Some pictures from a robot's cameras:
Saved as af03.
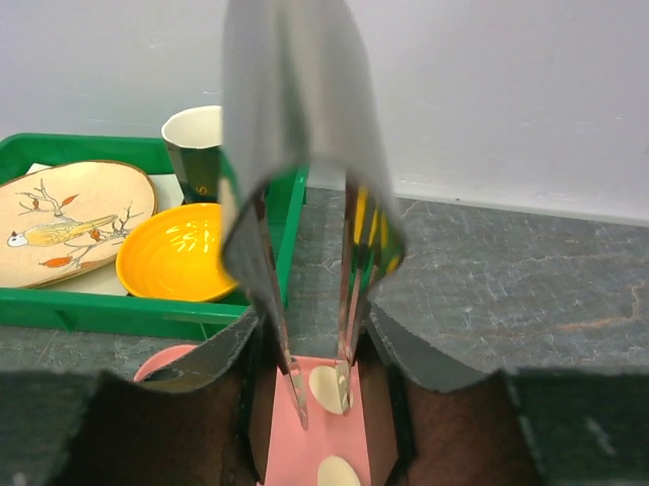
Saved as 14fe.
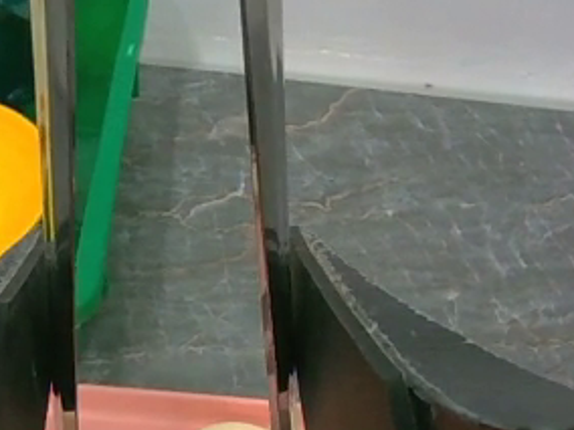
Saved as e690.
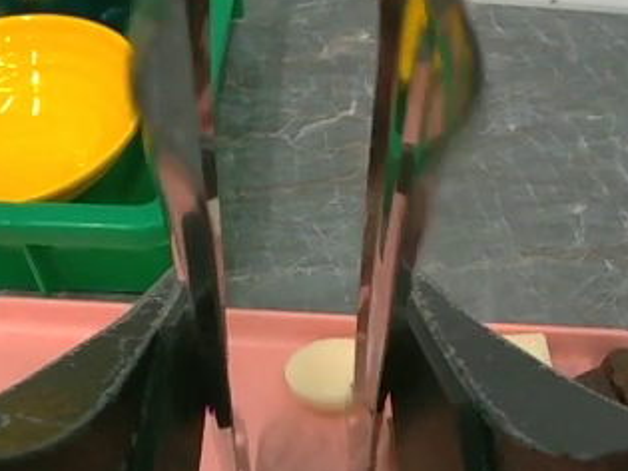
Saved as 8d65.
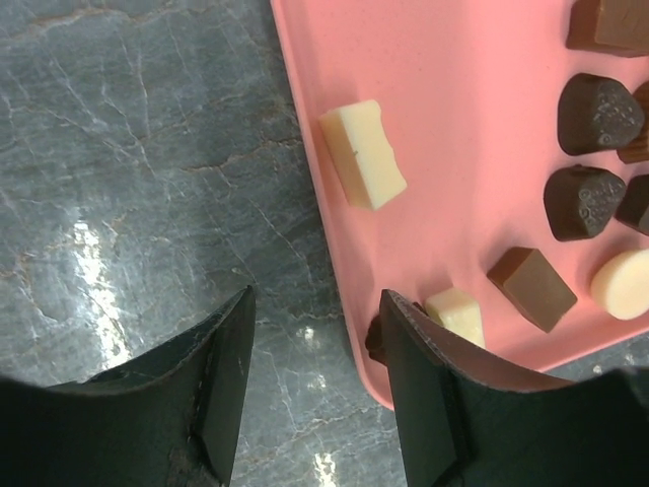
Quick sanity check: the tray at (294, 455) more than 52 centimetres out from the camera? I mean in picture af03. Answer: No.
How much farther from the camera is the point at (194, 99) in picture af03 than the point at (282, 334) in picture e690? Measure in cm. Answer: 17.7 centimetres.
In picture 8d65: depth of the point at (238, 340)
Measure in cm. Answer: Around 11.9 centimetres.
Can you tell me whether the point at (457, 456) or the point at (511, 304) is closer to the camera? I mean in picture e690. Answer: The point at (457, 456).
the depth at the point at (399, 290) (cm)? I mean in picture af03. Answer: Around 38.6 centimetres.
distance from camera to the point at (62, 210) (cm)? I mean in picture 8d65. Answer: Around 13.2 centimetres.
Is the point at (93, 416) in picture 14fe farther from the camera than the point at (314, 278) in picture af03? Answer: No.
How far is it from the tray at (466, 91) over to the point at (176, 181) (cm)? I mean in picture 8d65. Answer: Around 11.7 centimetres.
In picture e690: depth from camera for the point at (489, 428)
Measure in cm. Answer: Around 7.4 centimetres.
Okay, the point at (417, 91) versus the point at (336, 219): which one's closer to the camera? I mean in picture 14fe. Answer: The point at (336, 219).
